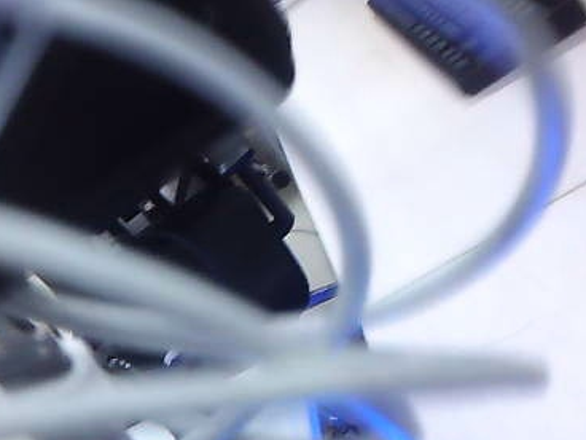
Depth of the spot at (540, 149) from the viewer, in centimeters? Approximately 60.8 cm.
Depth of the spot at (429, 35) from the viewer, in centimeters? Approximately 86.5 cm.
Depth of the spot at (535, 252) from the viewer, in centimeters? Approximately 55.0 cm.
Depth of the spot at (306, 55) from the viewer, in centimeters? Approximately 108.1 cm.
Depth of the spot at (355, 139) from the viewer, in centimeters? Approximately 81.3 cm.
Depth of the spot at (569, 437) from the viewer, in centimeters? Approximately 43.3 cm.
